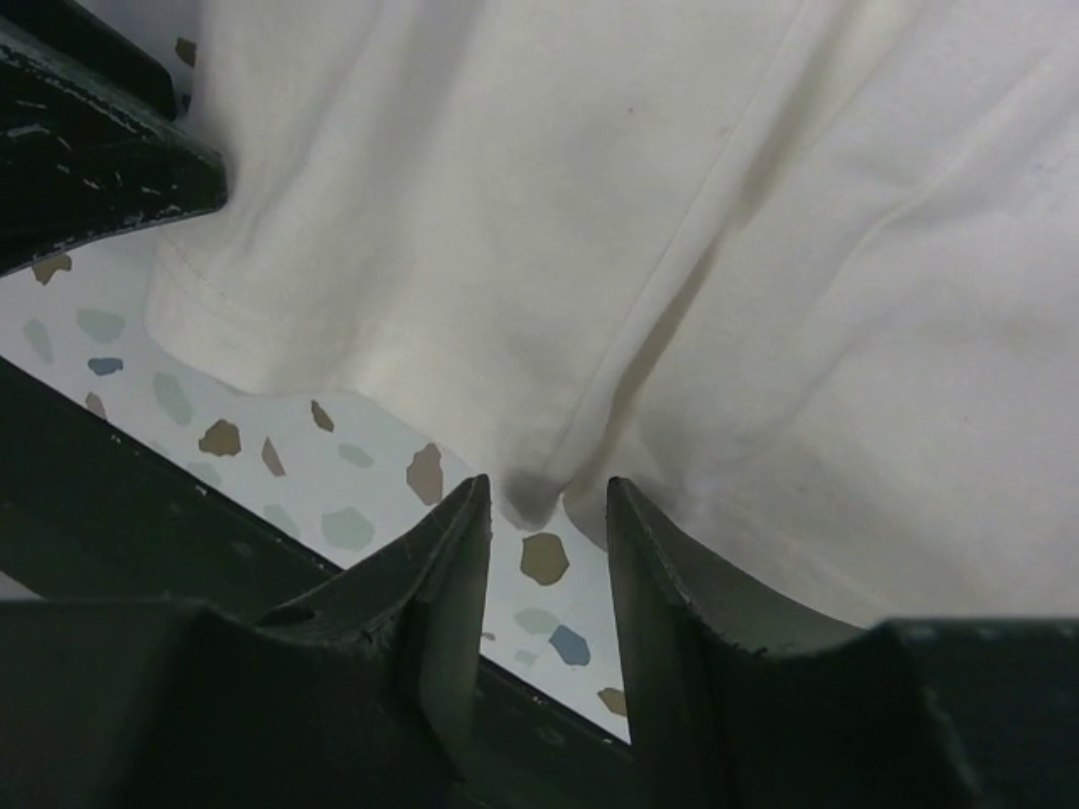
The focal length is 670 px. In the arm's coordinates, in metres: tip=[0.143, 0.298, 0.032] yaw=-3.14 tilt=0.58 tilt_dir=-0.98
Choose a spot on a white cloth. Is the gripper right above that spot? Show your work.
White cloth: at (735, 253)
Going straight down, the gripper lands at: (556, 480)
Offset right in the image ≈ 0.035 m
Offset up in the image ≈ 0.055 m
Image right, in the arm's axes = (cos(yaw), sin(yaw)) = (cos(-3.14), sin(-3.14)) = (-1.000, -0.002)
Image up, in the arm's axes = (-sin(yaw), cos(yaw)) = (0.002, -1.000)
Move = offset right · image right + offset up · image up = 0.035 · (-1.000, -0.002) + 0.055 · (0.002, -1.000) = (-0.035, -0.055) m
Target = tip + move = (0.143, 0.298) + (-0.035, -0.055) = (0.108, 0.243) m
Length of the move = √((-0.035)² + (-0.055)²) = 0.065 m
Lined up (within 0.02 m)? 0.065 ≥ 0.02, so no
